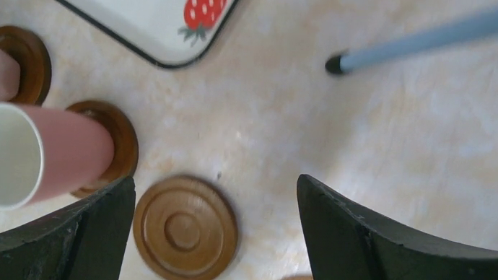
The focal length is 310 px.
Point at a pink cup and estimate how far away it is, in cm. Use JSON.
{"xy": [18, 156], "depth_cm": 27.3}
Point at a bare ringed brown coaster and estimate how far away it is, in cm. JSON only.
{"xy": [18, 42], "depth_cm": 35.6}
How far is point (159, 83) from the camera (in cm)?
32.1
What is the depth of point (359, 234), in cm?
8.4
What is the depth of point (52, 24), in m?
0.35
